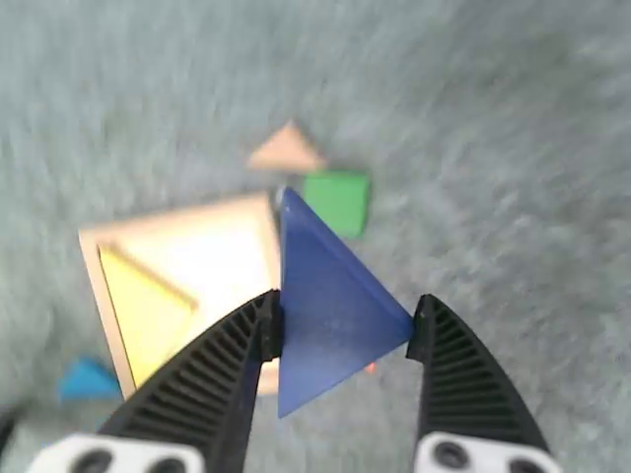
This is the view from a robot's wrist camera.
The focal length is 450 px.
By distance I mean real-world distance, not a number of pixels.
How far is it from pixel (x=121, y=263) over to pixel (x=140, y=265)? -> 0.012m
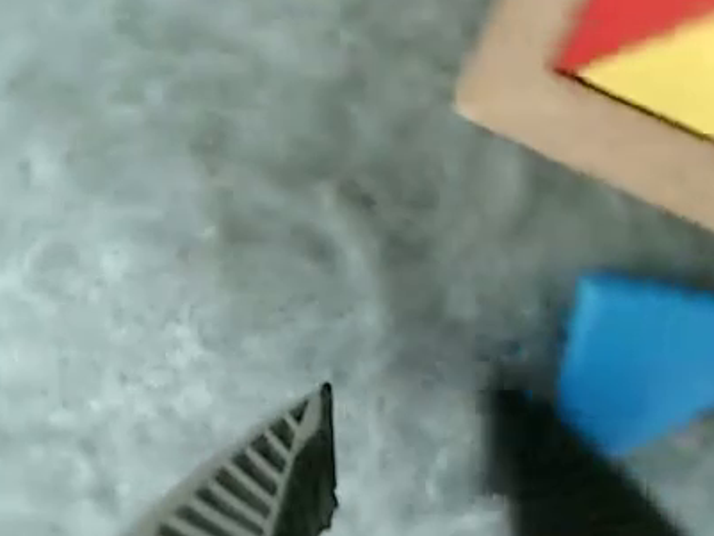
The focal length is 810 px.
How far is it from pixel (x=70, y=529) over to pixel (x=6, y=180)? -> 0.060m
